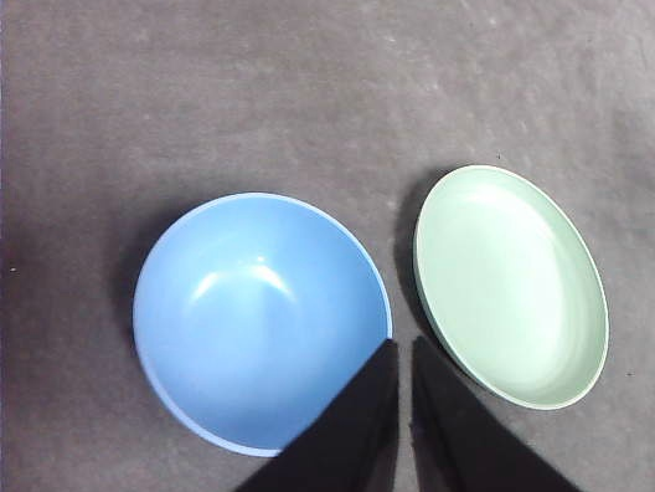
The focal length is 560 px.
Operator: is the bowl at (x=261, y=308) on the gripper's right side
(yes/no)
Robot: No
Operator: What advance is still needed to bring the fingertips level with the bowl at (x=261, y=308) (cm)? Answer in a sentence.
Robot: Along the tool axis, the bowl at (x=261, y=308) sits beyond the tool tip by 19.3 cm.
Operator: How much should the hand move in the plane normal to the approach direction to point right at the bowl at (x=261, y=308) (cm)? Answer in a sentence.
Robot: In gripper coordinates, pointing the fingers straight at the bowl at (x=261, y=308) calls for a shift of 8.8 cm to the left and 9.7 cm down.
